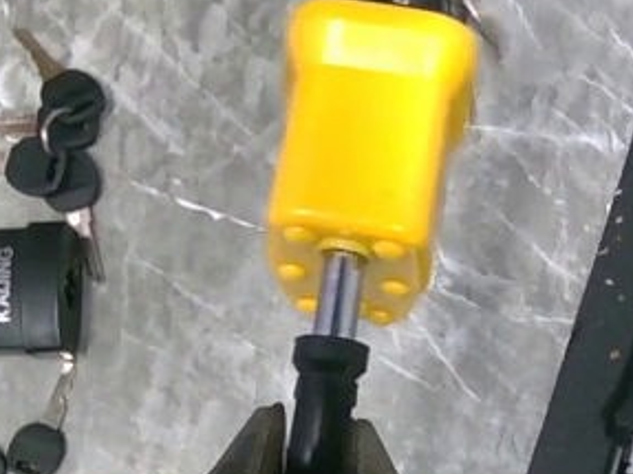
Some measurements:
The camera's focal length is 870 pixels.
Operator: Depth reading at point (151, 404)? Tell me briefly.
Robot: Around 14.7 inches.
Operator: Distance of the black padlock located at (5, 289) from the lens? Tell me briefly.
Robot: Close to 14.2 inches.
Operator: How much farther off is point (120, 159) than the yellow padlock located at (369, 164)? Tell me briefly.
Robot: I'd say 11.3 inches.
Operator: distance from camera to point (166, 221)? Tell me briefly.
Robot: It's roughly 15.7 inches from the lens.
